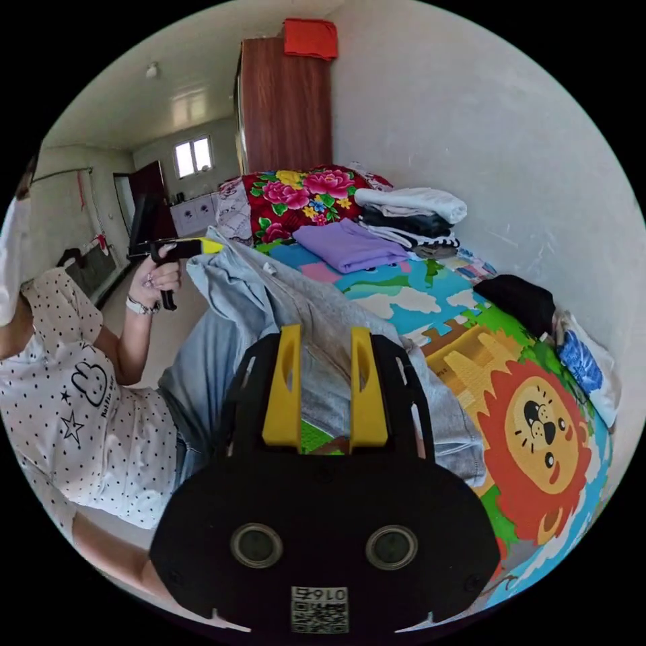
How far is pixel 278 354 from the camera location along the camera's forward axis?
9.1 cm

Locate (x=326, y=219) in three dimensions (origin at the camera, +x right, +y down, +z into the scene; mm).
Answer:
(3, -491, 787)

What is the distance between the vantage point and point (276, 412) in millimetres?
67

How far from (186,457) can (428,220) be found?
99.9 centimetres

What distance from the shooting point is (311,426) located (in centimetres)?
23.3

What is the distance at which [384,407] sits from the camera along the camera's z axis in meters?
0.068

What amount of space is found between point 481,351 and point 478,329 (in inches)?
3.10

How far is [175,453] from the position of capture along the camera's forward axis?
291mm

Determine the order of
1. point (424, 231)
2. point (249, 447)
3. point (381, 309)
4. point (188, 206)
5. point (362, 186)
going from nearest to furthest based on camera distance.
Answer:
point (249, 447) < point (381, 309) < point (424, 231) < point (362, 186) < point (188, 206)

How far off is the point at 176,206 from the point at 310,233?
3.819 m

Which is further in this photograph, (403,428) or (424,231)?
(424,231)

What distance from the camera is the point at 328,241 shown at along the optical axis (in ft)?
2.114

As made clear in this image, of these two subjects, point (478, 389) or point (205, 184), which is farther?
point (205, 184)

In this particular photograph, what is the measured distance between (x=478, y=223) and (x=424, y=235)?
36.4 cm

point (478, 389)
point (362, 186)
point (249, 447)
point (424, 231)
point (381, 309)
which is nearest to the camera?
point (249, 447)

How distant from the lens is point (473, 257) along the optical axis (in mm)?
714

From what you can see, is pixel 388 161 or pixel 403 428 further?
pixel 388 161

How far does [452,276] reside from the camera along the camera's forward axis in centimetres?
56.7

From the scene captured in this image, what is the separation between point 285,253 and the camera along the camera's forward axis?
0.671 meters

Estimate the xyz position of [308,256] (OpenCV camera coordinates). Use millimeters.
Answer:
(-63, -255, 647)

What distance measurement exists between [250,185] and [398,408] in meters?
1.080

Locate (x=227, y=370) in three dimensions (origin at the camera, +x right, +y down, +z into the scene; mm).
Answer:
(-300, 129, 528)

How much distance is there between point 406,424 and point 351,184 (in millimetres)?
1109
